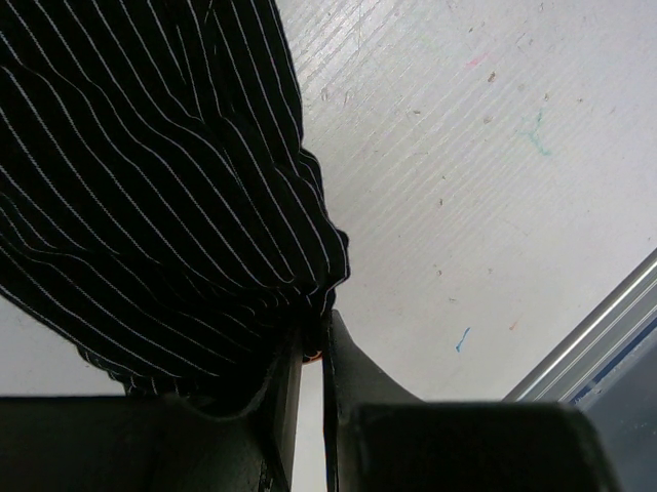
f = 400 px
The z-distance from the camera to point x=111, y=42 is 100 millimetres.
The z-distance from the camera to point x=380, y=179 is 150 millimetres.
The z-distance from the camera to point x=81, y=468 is 30 millimetres.
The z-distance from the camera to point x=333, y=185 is 143 millimetres.
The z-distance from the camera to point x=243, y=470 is 66 millimetres.
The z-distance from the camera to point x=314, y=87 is 124 millimetres.
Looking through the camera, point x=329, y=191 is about 143 millimetres away.
